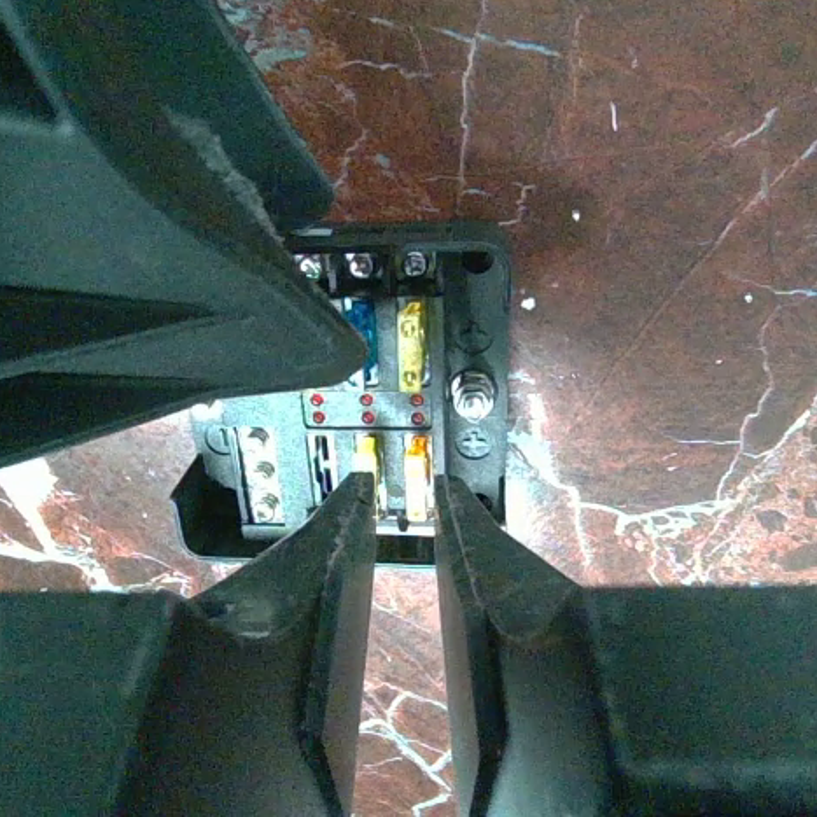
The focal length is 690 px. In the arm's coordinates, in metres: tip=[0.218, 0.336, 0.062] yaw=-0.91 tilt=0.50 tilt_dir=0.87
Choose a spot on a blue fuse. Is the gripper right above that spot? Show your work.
Blue fuse: pixel (363, 310)
Spot straight below the gripper: (398, 437)
Offset right in the picture ≈ -0.008 m
Offset up in the picture ≈ 0.033 m
Picture right, in the arm's axes = (cos(yaw), sin(yaw)) = (cos(-0.91), sin(-0.91)) = (0.614, -0.790)
Picture up, in the arm's axes = (-sin(yaw), cos(yaw)) = (0.790, 0.614)
Move = offset right · picture right + offset up · picture up = -0.008 · (0.614, -0.790) + 0.033 · (0.790, 0.614) = (0.021, 0.027) m
New position = tip + move = (0.218, 0.336) + (0.021, 0.027) = (0.239, 0.363) m
Distance to move = √(0.021² + 0.027²) = 0.034 m
Lined up (within 0.02 m)? 0.034 ≥ 0.02, so no
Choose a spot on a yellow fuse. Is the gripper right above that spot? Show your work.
Yellow fuse: pixel (410, 322)
Spot straight below the gripper: (398, 437)
Offset right in the picture ≈ 0.003 m
Offset up in the picture ≈ 0.030 m
Picture right, in the arm's axes = (cos(yaw), sin(yaw)) = (cos(-0.91), sin(-0.91)) = (0.614, -0.790)
Picture up, in the arm's axes = (-sin(yaw), cos(yaw)) = (0.790, 0.614)
Move = offset right · picture right + offset up · picture up = 0.003 · (0.614, -0.790) + 0.030 · (0.790, 0.614) = (0.026, 0.016) m
New position = tip + move = (0.218, 0.336) + (0.026, 0.016) = (0.244, 0.352) m
Distance to move = √(0.026² + 0.016²) = 0.031 m
Lined up (within 0.02 m)? 0.031 ≥ 0.02, so no
